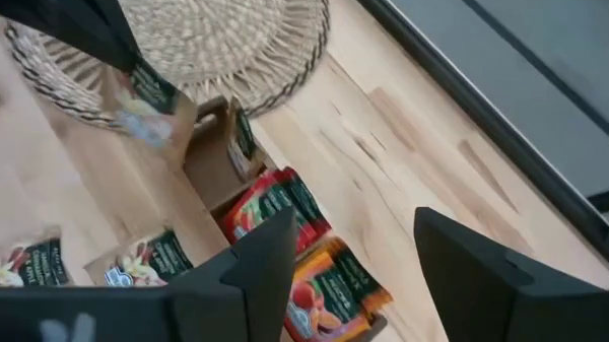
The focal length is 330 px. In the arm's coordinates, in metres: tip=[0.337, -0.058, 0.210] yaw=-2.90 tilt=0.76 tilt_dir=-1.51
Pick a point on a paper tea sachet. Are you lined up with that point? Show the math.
Paper tea sachet: pixel (146, 262)
Where the gripper would land if lowered vertically: (296, 269)
Offset right in the image ≈ -0.135 m
Offset up in the image ≈ 0.003 m
Image right, in the arm's axes = (cos(yaw), sin(yaw)) = (cos(-2.90), sin(-2.90)) = (-0.971, -0.239)
Image up, in the arm's axes = (-sin(yaw), cos(yaw)) = (0.239, -0.971)
Move = offset right * image right + offset up * image up = -0.135 * (-0.971, -0.239) + 0.003 * (0.239, -0.971) = (0.132, 0.029) m
Target = tip + move = (0.337, -0.058) + (0.132, 0.029) = (0.469, -0.029) m
Distance to move = sqrt(0.132^2 + 0.029^2) = 0.135 m
Lined up (within 0.02 m)? 0.135 >= 0.02, so no
